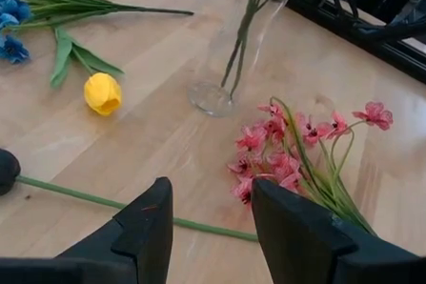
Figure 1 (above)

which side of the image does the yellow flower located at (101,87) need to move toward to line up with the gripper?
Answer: right
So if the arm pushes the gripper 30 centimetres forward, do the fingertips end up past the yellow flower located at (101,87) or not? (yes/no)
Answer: yes
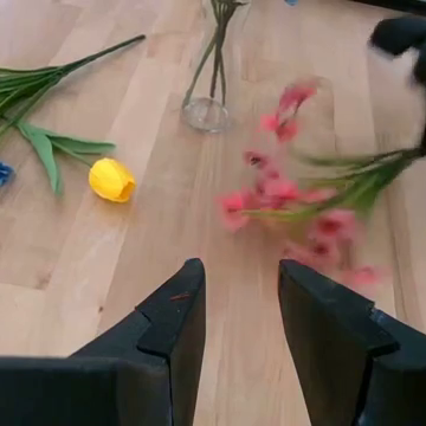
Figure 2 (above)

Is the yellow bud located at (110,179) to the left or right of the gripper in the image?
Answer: left
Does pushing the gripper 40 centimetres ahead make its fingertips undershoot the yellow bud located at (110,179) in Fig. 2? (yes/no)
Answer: no
